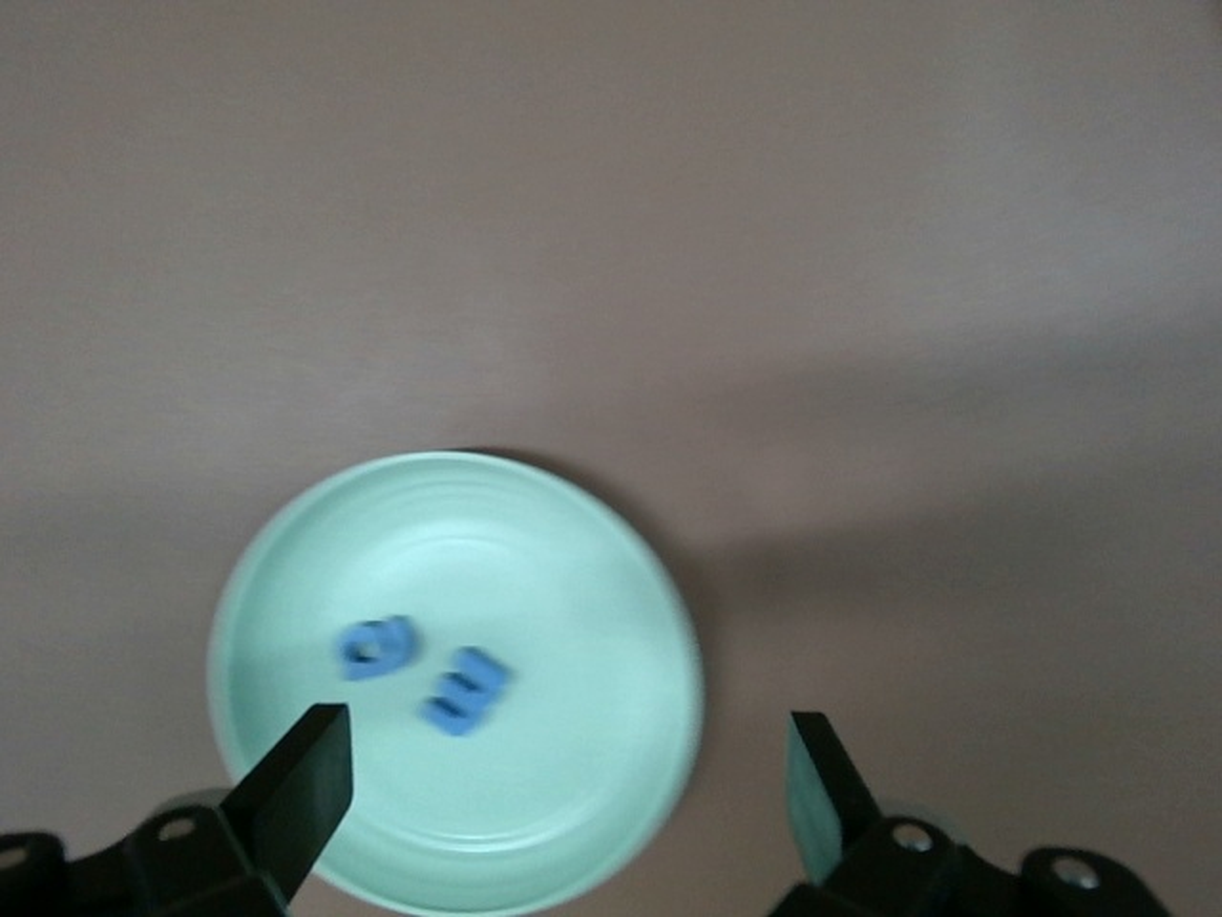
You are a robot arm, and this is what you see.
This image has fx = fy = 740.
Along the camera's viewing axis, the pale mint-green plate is 31.2 centimeters out.
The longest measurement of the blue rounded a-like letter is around 3.4 centimeters.
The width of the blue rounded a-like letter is 2.4 centimeters.
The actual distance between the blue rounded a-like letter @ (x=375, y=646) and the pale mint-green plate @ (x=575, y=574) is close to 9.4 centimeters.
